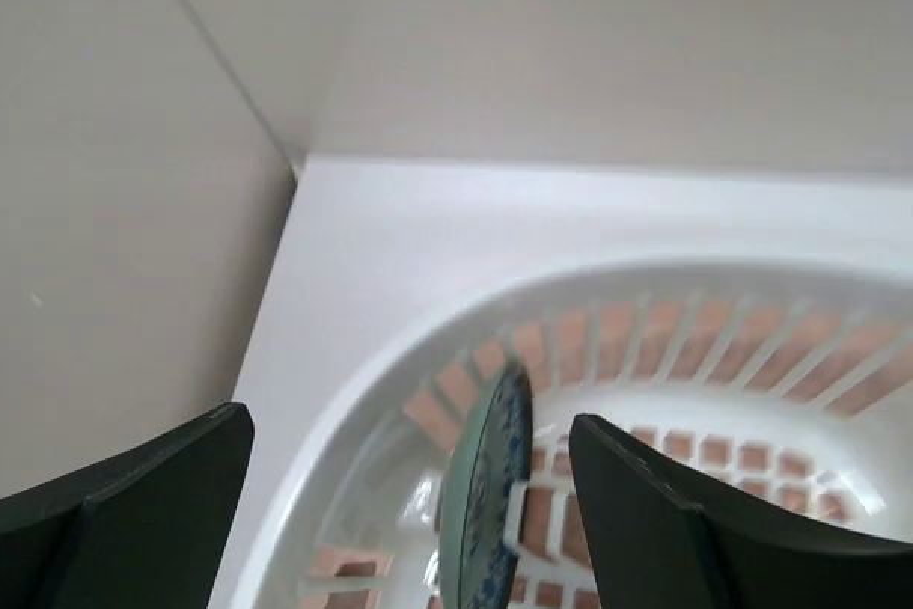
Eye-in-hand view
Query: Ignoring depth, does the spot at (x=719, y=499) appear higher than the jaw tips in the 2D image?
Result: No.
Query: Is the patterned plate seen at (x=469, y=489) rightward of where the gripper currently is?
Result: Yes.
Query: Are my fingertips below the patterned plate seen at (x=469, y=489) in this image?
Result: No.
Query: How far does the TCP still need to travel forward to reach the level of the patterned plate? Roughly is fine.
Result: 3 centimeters.
